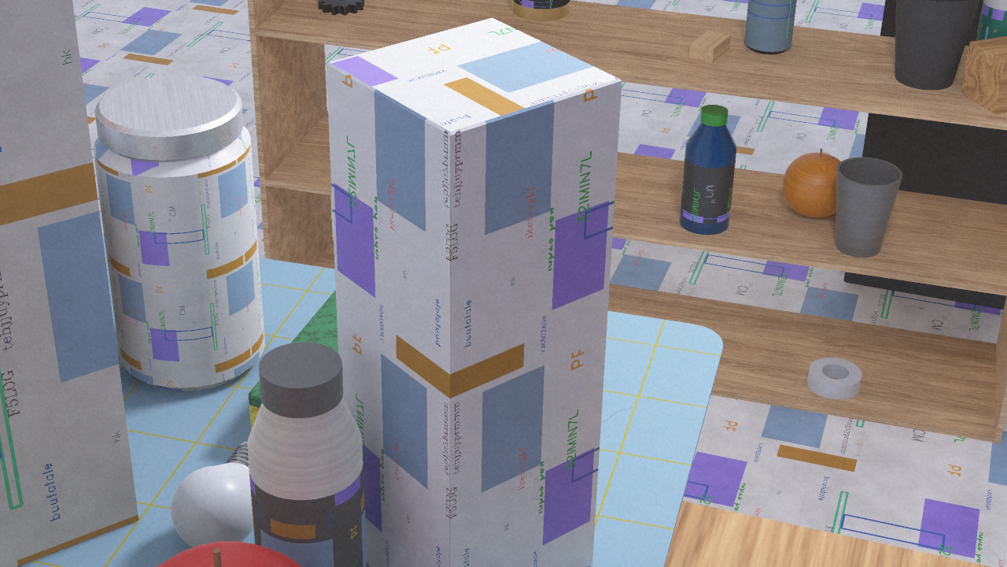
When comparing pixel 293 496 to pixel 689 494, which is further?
pixel 689 494

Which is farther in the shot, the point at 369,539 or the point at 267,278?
the point at 267,278

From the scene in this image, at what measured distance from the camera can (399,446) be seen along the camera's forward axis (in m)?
0.588

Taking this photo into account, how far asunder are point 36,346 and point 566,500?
211mm

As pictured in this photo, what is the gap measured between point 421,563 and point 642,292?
148.6 cm

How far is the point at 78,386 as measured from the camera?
61.7 cm

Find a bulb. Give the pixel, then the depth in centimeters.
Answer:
(215, 502), 62.8 centimeters

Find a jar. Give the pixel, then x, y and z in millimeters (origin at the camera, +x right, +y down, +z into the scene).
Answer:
(180, 231), at (-143, -23, 697)

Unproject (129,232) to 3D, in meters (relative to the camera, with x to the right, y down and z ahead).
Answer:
(-0.167, -0.023, 0.701)

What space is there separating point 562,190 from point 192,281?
237mm

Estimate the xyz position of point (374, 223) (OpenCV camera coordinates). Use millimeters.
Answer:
(-45, -21, 551)

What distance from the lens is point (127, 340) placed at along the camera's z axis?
0.738 metres

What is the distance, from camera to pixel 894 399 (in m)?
1.869

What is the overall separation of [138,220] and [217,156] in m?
0.045

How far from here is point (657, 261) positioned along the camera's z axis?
215.5 cm

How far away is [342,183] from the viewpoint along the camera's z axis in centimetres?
56.0

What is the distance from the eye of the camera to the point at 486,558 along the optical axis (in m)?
0.598

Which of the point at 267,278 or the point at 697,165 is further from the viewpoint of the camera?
the point at 697,165

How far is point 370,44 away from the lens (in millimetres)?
1775
